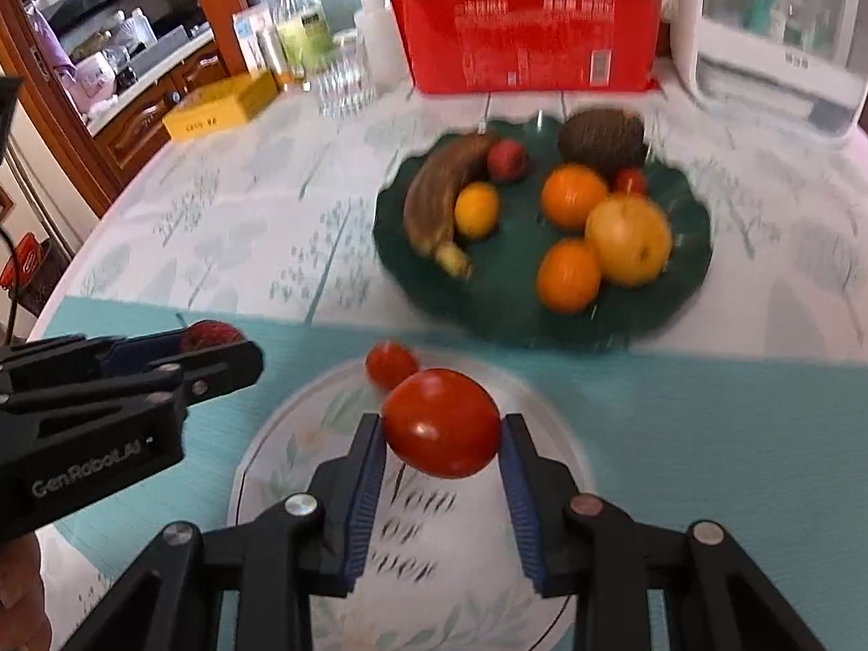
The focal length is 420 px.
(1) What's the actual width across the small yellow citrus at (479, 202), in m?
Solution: 0.030 m
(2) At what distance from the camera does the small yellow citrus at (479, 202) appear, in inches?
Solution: 10.8 in
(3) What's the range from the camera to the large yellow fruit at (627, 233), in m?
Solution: 0.216 m
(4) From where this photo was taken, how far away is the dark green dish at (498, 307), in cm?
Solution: 25.0 cm
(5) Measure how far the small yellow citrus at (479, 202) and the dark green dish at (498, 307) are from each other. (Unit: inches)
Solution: 3.0 in
